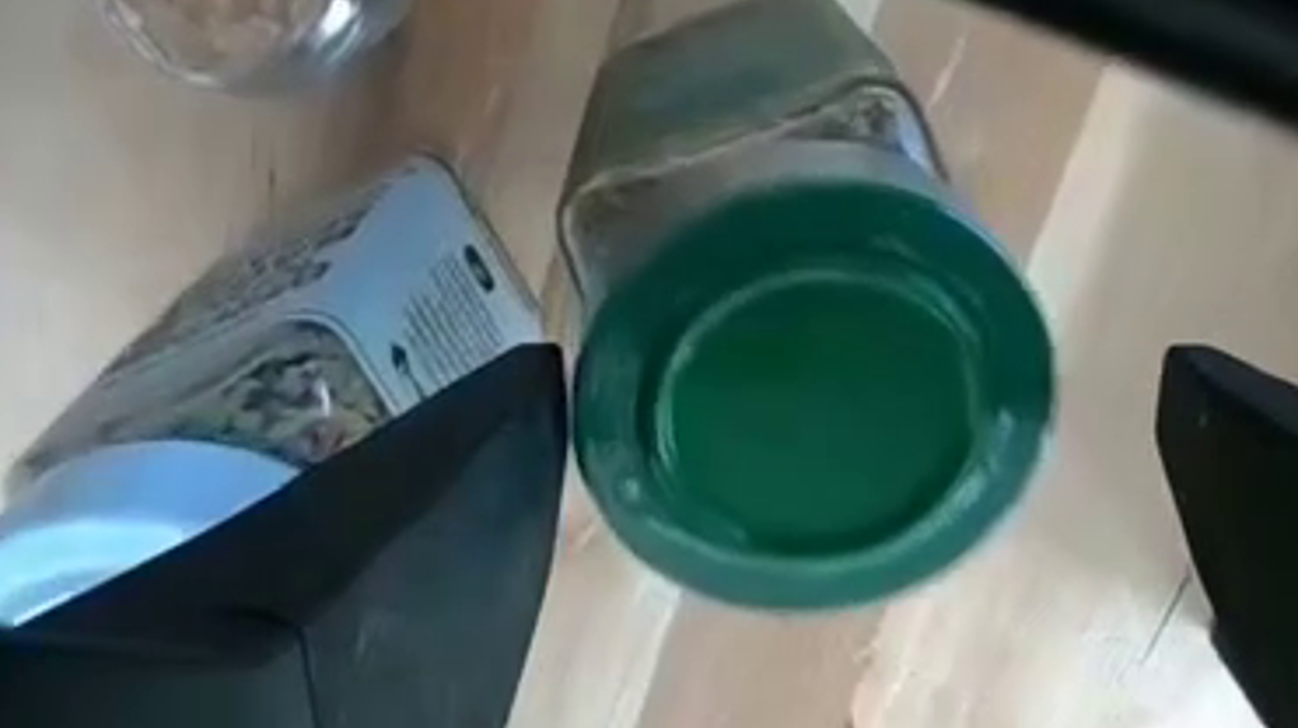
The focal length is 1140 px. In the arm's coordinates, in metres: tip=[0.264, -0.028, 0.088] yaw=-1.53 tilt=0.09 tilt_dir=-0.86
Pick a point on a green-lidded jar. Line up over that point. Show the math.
Green-lidded jar: at (813, 386)
Where the gripper would land: (864, 391)
Offset right in the image ≈ -0.005 m
Offset up in the image ≈ 0.002 m
Image right, in the arm's axes = (cos(yaw), sin(yaw)) = (cos(-1.53), sin(-1.53)) = (0.041, -0.999)
Image up, in the arm's axes = (-sin(yaw), cos(yaw)) = (0.999, 0.041)
Move = offset right × image right + offset up × image up = -0.005 × (0.041, -0.999) + 0.002 × (0.999, 0.041) = (0.002, 0.005) m
Target = tip + move = (0.264, -0.028) + (0.002, 0.005) = (0.266, -0.023) m
Length of the move = √(0.002² + 0.005²) = 0.005 m
Lined up to begin with (within 0.02 m)? 0.005 < 0.02, so yes
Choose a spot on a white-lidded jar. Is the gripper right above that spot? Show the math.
White-lidded jar: at (222, 435)
Where the gripper would land: (864, 391)
Offset right in the image ≈ -0.064 m
Offset up in the image ≈ -0.008 m
Image right, in the arm's axes = (cos(yaw), sin(yaw)) = (cos(-1.53), sin(-1.53)) = (0.041, -0.999)
Image up, in the arm's axes = (-sin(yaw), cos(yaw)) = (0.999, 0.041)
Move = offset right × image right + offset up × image up = -0.064 × (0.041, -0.999) + (-0.008) × (0.999, 0.041) = (-0.011, 0.064) m
Target = tip + move = (0.264, -0.028) + (-0.011, 0.064) = (0.253, 0.036) m
Length of the move = √((-0.011)² + 0.064²) = 0.065 m
Lined up (within 0.02 m)? 0.065 ≥ 0.02, so no
